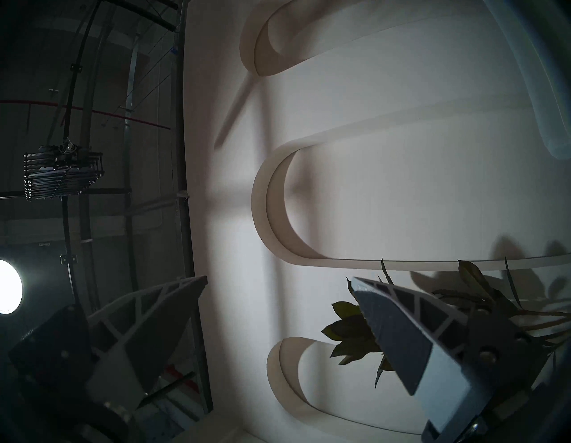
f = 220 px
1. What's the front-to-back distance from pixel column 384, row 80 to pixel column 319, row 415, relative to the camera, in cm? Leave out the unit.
48
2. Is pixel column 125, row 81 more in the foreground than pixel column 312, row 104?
no
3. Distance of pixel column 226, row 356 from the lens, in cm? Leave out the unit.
187
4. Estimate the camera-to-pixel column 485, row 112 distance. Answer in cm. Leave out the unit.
89
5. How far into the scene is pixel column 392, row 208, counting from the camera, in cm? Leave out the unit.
123
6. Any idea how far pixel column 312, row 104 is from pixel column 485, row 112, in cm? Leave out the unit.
95
